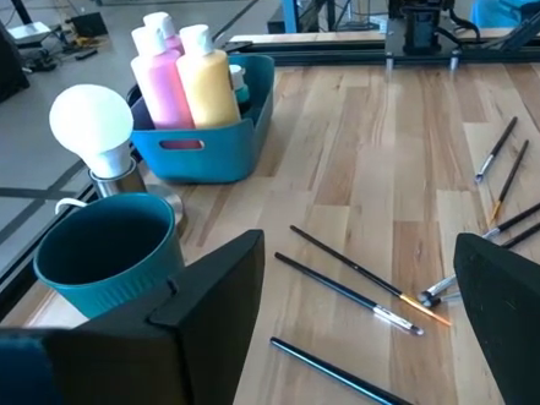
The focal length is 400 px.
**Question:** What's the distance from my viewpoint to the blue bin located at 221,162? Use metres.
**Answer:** 0.42 metres, roughly.

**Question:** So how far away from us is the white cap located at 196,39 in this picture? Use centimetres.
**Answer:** I'd estimate 37 centimetres.

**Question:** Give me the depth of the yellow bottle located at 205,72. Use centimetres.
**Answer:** The depth is 38 centimetres.

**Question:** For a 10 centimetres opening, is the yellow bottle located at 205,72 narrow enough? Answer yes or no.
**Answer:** yes

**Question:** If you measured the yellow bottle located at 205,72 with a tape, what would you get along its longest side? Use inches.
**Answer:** 4 inches or so.

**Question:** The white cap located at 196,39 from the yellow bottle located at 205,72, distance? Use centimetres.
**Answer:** It comes to 3 centimetres.

